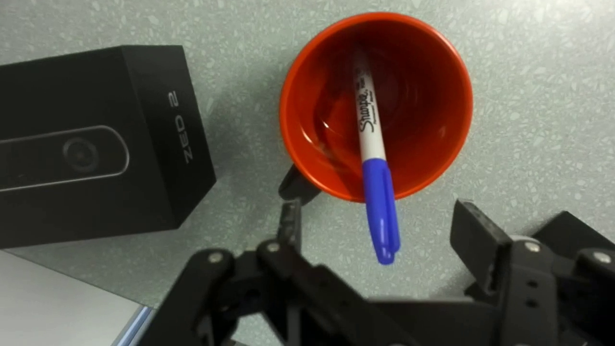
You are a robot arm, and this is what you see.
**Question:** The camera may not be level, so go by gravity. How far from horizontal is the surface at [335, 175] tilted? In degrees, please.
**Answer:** ~86 degrees.

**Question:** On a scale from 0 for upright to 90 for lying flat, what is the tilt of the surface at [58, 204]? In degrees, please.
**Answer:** ~90 degrees.

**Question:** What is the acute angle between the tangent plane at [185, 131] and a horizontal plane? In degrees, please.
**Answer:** ~89 degrees.

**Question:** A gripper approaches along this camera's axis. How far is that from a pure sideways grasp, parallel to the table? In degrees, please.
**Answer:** ~70 degrees.

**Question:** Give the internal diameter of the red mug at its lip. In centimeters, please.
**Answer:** ~8.2 centimetres.

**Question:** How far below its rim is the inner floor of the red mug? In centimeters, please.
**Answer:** ~8.0 centimetres.

